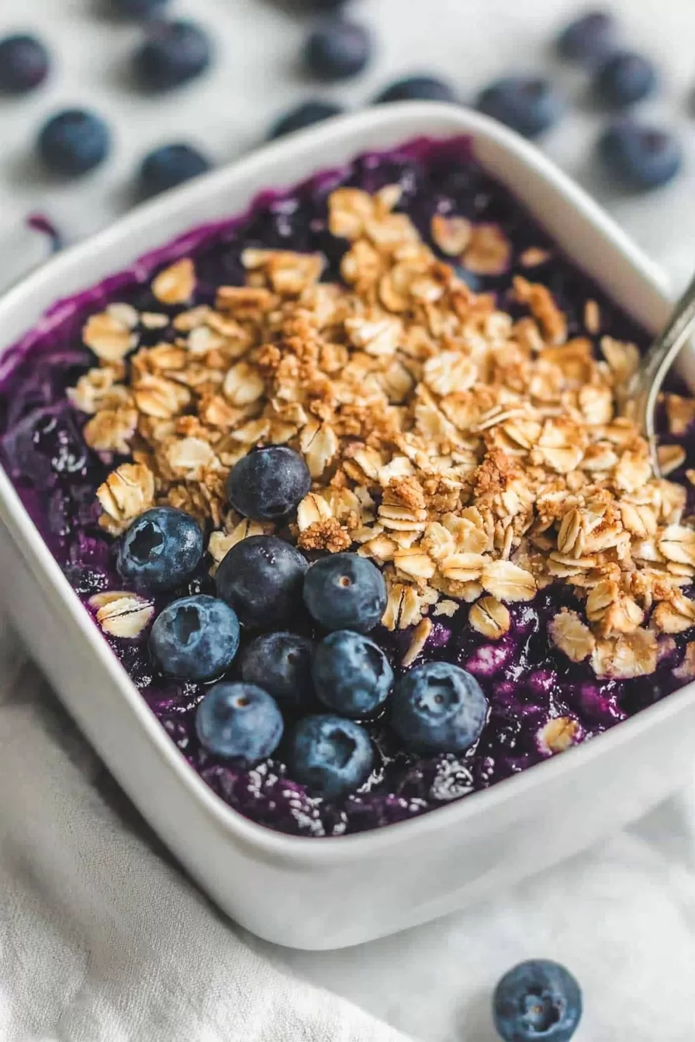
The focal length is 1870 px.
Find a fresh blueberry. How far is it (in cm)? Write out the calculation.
Location: (439, 709)
Edge pixels: (392, 699), (485, 717)
Apparent size = sqrt((485 - 392)^2 + (717 - 699)^2) = 95 px
Real size ≈ 1.6 cm
Distance = focal length * real size / apparent size = 1870 * 1.6 / 95 = 31.5 cm
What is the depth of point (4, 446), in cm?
35.6
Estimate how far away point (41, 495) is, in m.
0.348
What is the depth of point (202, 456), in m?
0.349
